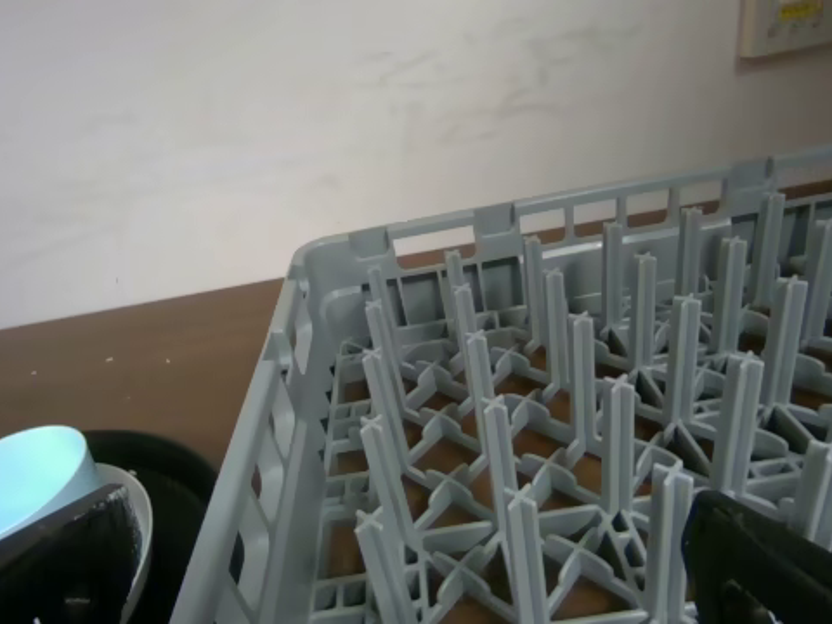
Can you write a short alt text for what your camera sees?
A grey plastic peg rack sits on a brown table against a pale wall, with a light blue cup at the left.
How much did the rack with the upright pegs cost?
I can't tell its price from what I see.
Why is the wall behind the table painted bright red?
It isn't red; it's whitish.
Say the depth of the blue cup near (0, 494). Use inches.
11.1 in.
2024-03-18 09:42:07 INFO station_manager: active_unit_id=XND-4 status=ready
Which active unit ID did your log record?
XND-4
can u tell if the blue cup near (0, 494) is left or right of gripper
Left.
